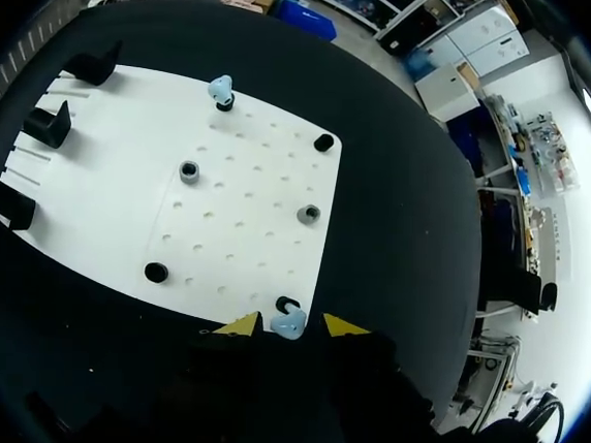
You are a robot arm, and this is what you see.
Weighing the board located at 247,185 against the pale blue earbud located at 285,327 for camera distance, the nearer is the pale blue earbud.
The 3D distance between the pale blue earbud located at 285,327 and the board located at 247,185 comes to 8.8 centimetres.
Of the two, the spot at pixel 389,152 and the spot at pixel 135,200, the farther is the spot at pixel 389,152.
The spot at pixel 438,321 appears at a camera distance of 21.6 centimetres.
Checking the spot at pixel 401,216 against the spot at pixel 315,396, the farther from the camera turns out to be the spot at pixel 401,216.
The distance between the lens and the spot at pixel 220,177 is 13.0 centimetres.
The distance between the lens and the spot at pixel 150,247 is 10.5 centimetres.
